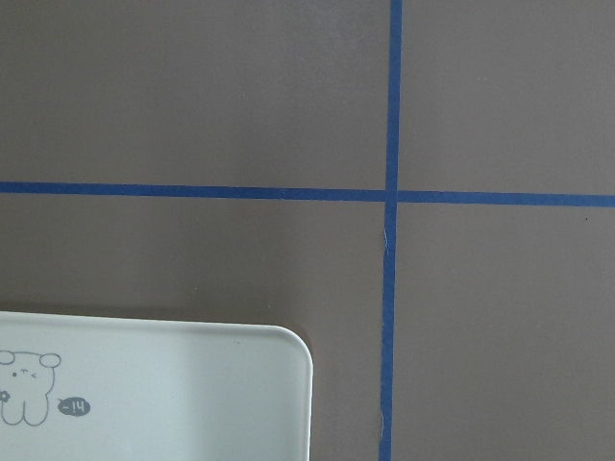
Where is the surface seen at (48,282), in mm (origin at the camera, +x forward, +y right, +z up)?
(389, -228, -47)

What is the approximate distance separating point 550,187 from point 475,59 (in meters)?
0.13

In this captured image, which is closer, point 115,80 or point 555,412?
point 555,412

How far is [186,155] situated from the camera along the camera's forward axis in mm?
389

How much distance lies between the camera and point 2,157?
39.6cm

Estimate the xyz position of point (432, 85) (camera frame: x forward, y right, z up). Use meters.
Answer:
(0.382, 0.108, 0.123)

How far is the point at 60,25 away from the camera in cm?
40.0

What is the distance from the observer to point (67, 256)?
389 millimetres

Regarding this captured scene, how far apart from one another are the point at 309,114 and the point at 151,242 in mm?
178

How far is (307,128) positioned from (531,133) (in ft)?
0.63

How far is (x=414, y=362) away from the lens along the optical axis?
0.37 m

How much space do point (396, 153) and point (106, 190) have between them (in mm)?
256

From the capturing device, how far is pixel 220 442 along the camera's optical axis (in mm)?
374

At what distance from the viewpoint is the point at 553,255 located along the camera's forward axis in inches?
14.64

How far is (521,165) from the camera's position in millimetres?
376

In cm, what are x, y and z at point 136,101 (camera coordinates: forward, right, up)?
(39.3, -15.2, 11.3)

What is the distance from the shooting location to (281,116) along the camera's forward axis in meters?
0.39

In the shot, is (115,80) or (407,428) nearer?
(407,428)

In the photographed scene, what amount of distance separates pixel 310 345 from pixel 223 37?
28.0 cm

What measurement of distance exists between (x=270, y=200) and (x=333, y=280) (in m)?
0.09
